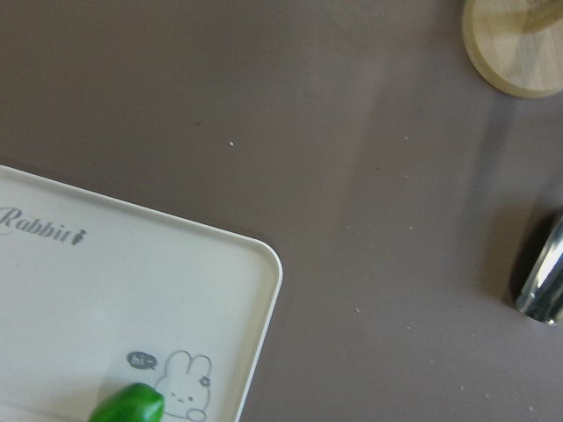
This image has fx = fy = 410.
**For this image, determine the depth of the spot at pixel x=336, y=40. Use inches. Leave out the unit.**
16.2

**Given 40 inches, is the spot at pixel x=463, y=185 nearer the camera than that? Yes or no?**
yes

**How long would a straight line from the spot at pixel x=295, y=71 to the spot at pixel x=353, y=338 be in inches? Leave out the unit.**
10.8

**i need the depth for the spot at pixel x=353, y=338
Use inches. Leave out the unit.**
16.0

